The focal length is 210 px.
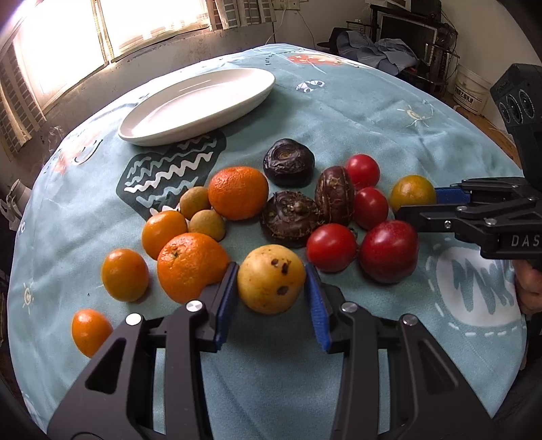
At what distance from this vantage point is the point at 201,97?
1.005 ft

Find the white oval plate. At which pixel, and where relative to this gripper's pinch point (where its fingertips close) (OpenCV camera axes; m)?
[199,104], offset (-0.115, -0.212, 0.158)

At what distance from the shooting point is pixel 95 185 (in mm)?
204

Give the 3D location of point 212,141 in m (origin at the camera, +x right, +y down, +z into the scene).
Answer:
(-0.067, -0.085, 0.225)

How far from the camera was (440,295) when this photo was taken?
9.9 centimetres

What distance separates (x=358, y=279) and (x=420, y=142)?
7.62 inches

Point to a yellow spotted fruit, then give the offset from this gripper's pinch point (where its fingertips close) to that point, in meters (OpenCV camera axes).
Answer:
[270,279], offset (0.000, -0.004, -0.033)

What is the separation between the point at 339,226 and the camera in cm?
12.0

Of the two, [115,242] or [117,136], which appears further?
[117,136]

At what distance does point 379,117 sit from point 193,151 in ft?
0.785

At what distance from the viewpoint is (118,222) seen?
0.548ft

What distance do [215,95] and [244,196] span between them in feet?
0.849

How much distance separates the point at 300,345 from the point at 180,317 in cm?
7.3

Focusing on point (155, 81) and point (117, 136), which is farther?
point (155, 81)

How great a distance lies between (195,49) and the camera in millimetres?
788

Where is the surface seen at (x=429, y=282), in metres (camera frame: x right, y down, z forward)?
(0.109, 0.047, 0.107)

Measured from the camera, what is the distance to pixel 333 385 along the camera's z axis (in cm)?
8.4

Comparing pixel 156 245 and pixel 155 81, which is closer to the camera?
pixel 156 245

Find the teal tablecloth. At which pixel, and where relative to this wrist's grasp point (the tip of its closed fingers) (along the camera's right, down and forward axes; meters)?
[356,112], offset (0.113, -0.171, 0.105)

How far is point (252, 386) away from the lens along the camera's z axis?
0.295 feet
